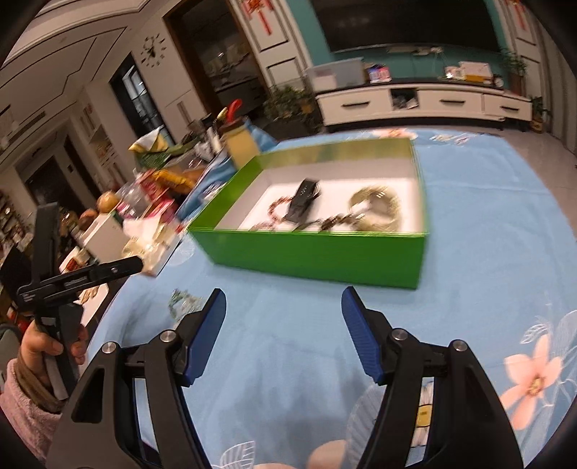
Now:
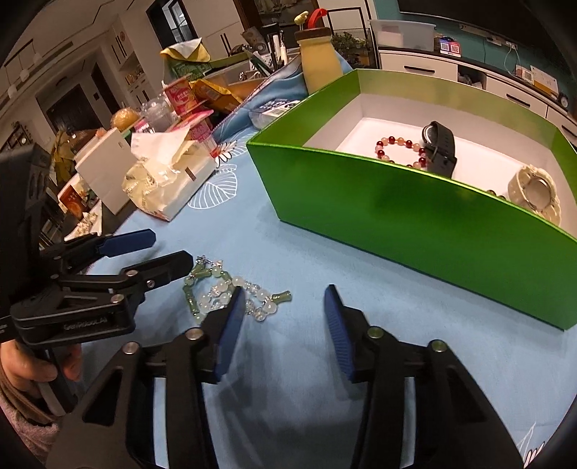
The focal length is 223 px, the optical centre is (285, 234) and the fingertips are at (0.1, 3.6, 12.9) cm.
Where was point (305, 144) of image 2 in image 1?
[217, 225]
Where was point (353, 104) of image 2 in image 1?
[259, 179]
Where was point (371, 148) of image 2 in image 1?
[266, 210]
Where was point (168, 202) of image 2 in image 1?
[154, 264]
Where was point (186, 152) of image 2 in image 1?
[161, 231]
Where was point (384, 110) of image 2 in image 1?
[284, 176]
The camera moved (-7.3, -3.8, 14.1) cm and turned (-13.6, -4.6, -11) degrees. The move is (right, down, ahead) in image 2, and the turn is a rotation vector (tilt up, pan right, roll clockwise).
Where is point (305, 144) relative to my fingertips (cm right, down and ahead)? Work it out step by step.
Same point in image 1: (217, 225)
Lens distortion: too large to triangulate
Depth by eye ≈ 17.8 cm
Right of the camera ≈ 1.8 cm
Down from the camera ≈ -7.6 cm
Offset = (right, down, depth) - fingertips = (1.8, -7.6, 17.8) - (0.1, 3.6, 12.9) = (1.7, -11.2, 4.9) cm
If I closed now, would that point be between the fingertips? no
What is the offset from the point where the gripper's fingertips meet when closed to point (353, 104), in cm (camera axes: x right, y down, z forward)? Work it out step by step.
Same point in image 1: (259, 179)
Lens distortion: too large to triangulate
Depth by eye ≈ 22.6 cm
Right of the camera ≈ 8.2 cm
Down from the camera ≈ -15.8 cm
Offset = (right, down, depth) - fingertips = (8.2, -15.8, 22.6) - (0.1, 3.6, 12.9) = (8.1, -19.4, 9.7) cm
If I closed now, would that point be between the fingertips? no
